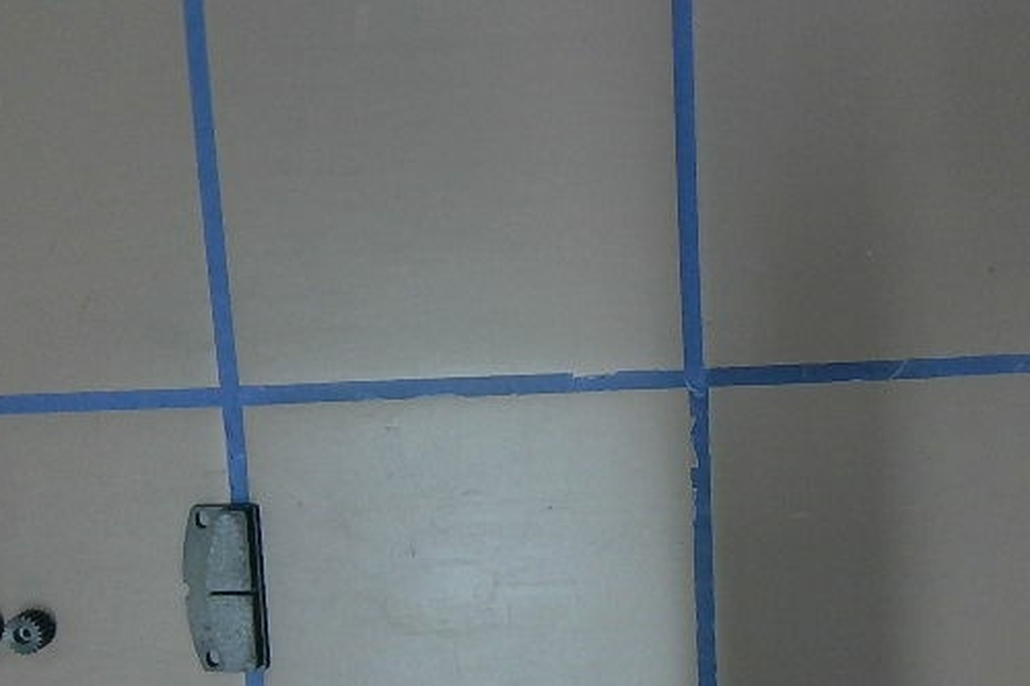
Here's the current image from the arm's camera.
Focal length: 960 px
The length of the block seen at column 229, row 584 is about 9.2cm.
From the image, the width of the block seen at column 229, row 584 is estimated at 4.3cm.
From the look of it, the gears seen at column 13, row 629 are 50.6cm from the camera.
The range from the camera to the block seen at column 229, row 584 is 50.3cm.
